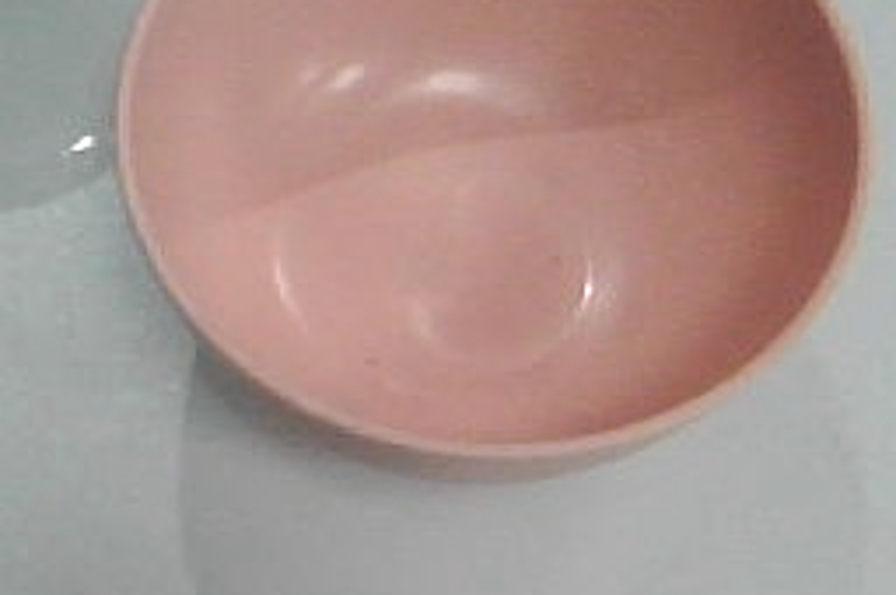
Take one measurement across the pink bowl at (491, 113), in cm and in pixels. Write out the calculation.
Physical span ≈ 13.3 cm
Edges: (120, 138), (862, 138)
Span in pixels = 862 - 120 = 742 px
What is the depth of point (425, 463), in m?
0.29
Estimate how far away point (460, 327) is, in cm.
34.9
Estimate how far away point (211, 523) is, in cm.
34.7
